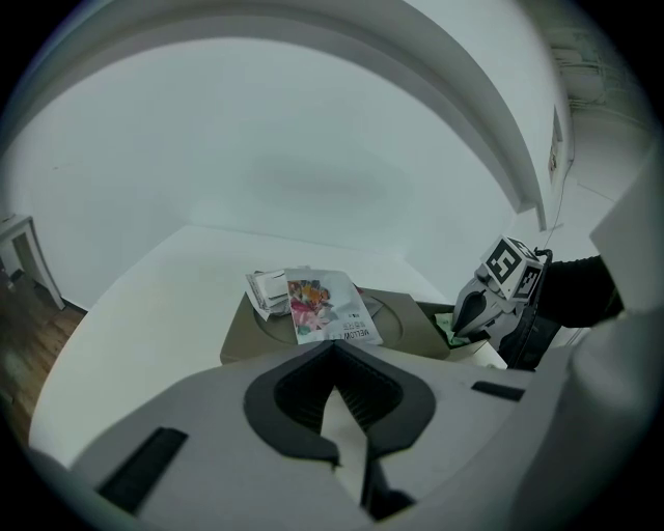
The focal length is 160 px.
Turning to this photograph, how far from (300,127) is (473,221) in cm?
86.9

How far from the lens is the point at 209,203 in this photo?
35.7 cm

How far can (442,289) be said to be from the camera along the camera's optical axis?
687 millimetres

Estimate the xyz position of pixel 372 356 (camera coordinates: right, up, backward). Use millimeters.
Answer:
(23, -52, -81)

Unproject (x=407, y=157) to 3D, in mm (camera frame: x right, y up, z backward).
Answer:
(245, 353, -420)

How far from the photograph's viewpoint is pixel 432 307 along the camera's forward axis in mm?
280

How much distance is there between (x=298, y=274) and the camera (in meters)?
0.16

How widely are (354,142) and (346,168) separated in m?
0.08

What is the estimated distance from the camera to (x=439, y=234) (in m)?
0.61

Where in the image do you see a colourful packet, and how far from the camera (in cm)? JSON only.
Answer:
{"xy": [328, 306], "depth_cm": 15.0}

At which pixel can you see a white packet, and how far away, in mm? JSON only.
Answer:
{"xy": [269, 291], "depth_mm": 144}

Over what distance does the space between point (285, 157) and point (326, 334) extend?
0.43m

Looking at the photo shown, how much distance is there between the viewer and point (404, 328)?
0.569ft

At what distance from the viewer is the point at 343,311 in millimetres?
152

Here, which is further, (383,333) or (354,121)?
(354,121)

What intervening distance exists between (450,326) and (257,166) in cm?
58.5

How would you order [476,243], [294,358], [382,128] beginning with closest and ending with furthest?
1. [294,358]
2. [382,128]
3. [476,243]

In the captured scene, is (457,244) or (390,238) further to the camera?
(457,244)

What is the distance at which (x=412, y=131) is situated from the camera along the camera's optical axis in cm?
37.8
